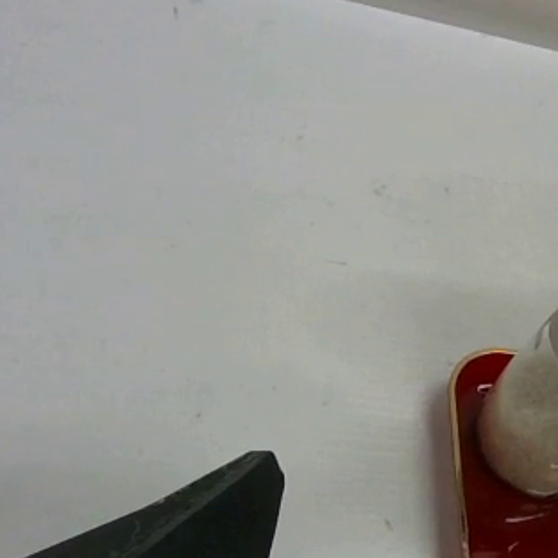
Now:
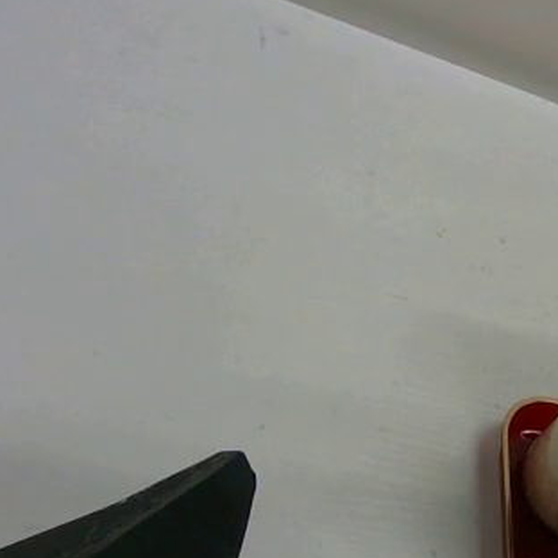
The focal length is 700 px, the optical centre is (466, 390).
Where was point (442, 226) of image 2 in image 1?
[380, 183]
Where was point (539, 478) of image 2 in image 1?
[491, 433]
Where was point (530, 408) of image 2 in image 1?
[478, 362]
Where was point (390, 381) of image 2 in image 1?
[332, 352]
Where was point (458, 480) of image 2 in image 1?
[410, 444]
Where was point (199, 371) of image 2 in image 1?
[128, 366]
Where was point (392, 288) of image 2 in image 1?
[329, 255]
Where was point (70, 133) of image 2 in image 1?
out of view
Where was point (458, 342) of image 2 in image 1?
[403, 302]
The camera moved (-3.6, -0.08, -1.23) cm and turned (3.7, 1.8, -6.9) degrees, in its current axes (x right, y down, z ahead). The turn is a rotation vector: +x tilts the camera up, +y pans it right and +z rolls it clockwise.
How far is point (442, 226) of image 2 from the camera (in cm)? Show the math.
Same point in image 1: (380, 183)
Lens distortion: small
Without the rotation = (380, 183) rotated by (-3.7, -1.8, 6.9) degrees = (382, 221)
Shift in x = 382 - 442 = -60 px
Pixels from centre = 382 - 466 = -84 px
Depth = (focal length * move right - pixels from centre * move ahead) / shift = (700 * (-3.6) - (-84) * (-1.23)) / (-60) = (-2520 - 103.32) / (-60) = -2623.32 / (-60) = 43.7 cm
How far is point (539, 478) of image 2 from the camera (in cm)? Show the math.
Same point in image 1: (491, 433)
Lens distortion: small
Without the rotation = (491, 433) rotated by (-3.7, -1.8, 6.9) degrees = (461, 480)
Shift in x = 461 - 539 = -78 px
Pixels from centre = 461 - 466 = -5 px
Depth = (focal length * move right - pixels from centre * move ahead) / shift = (700 * (-3.6) - (-5) * (-1.23)) / (-78) = (-2520 - 6.15) / (-78) = -2526.15 / (-78) = 32.4 cm
